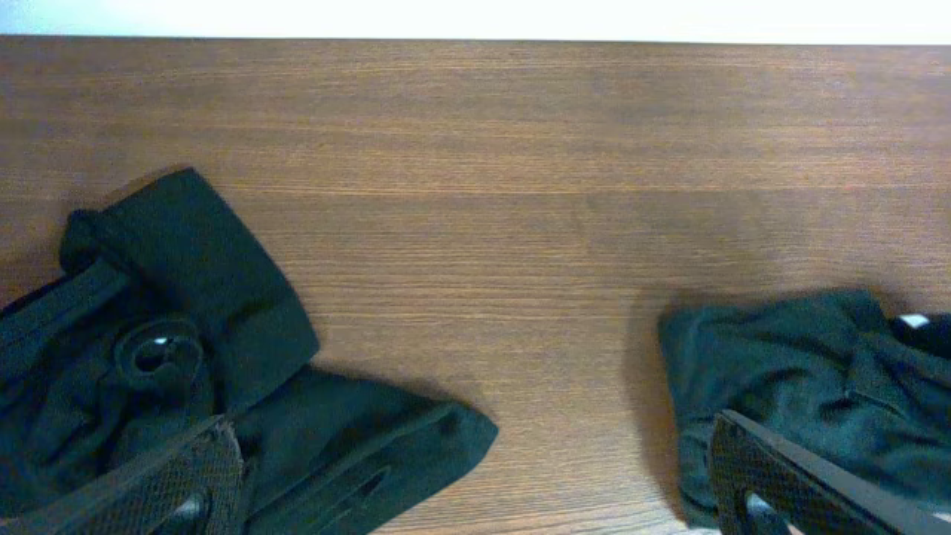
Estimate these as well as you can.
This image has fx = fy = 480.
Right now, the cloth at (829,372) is 37 cm from the gripper tips.
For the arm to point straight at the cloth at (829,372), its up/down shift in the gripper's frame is 15 cm down.
